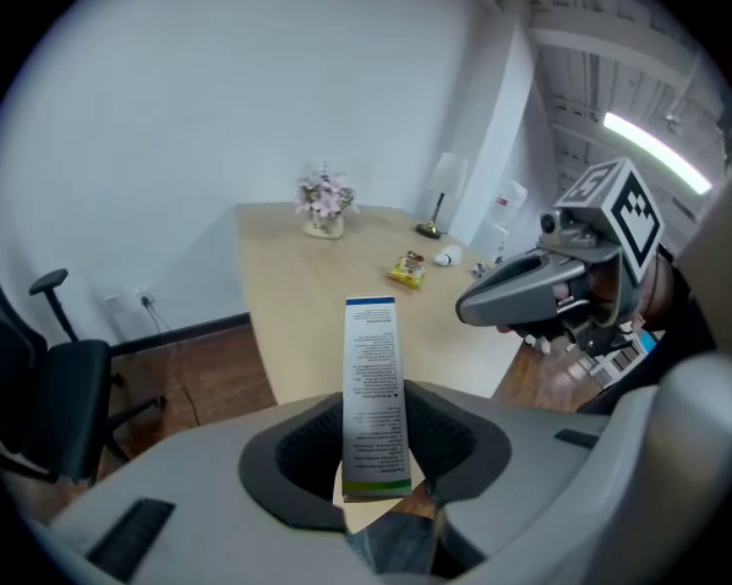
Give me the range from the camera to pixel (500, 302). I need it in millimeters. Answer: About 119 mm from the camera.
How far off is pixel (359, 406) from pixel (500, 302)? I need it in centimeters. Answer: Somewhere around 12 cm.
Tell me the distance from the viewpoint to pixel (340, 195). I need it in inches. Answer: Maybe 18 in.
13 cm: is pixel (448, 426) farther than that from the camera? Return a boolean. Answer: False
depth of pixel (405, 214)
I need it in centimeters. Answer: Around 108 cm.
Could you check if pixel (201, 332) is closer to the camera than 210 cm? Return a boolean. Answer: True
